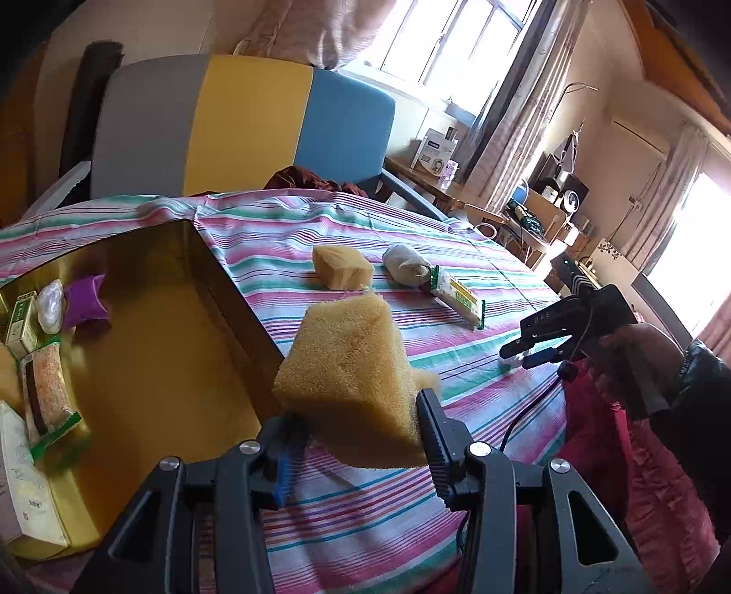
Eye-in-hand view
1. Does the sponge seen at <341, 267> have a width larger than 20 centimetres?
no
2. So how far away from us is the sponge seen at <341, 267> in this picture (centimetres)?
33.1
